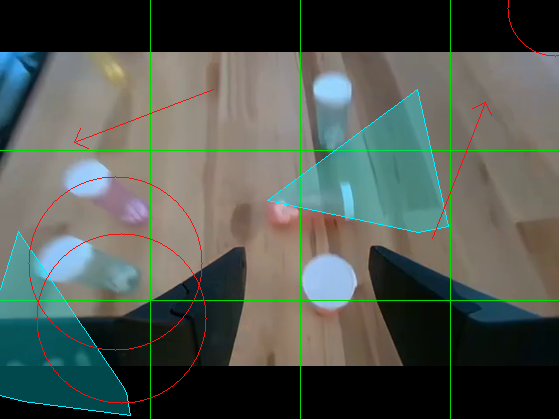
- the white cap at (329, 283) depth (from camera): 13.9 centimetres
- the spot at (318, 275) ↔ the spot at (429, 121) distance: 18.8 centimetres
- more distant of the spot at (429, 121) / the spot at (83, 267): The spot at (429, 121)
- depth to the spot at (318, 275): 14.1 centimetres
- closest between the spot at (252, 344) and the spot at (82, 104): The spot at (252, 344)
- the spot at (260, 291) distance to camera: 20.1 centimetres
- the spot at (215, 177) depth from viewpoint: 24.7 centimetres
